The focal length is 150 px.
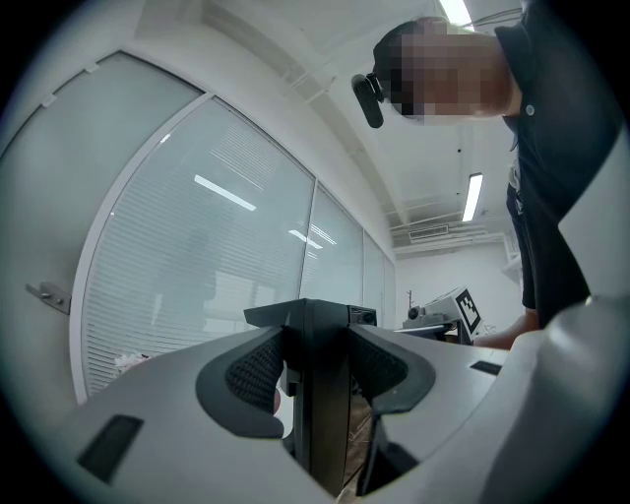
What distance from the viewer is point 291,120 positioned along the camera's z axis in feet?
3.756

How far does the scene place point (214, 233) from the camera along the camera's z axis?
2.057ft

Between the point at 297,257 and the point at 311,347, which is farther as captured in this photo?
the point at 297,257

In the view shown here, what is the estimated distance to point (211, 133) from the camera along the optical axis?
60.2 centimetres

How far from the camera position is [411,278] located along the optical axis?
10.231ft

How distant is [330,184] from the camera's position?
1.495 metres

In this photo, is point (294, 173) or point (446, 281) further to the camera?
point (446, 281)

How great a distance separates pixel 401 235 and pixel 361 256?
89.03 inches

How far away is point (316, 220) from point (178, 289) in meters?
1.039

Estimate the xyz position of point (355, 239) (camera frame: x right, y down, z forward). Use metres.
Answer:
(0.492, -0.158, 1.782)

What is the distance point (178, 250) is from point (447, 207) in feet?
13.201

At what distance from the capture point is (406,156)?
1824mm

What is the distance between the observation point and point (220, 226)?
2.138 feet

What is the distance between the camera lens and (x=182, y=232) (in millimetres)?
512

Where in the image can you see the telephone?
[320, 395]

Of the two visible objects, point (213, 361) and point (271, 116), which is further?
point (271, 116)

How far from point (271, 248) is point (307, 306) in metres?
0.819

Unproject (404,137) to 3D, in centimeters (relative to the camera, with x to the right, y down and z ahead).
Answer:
(122.1, -159.8, 156.8)
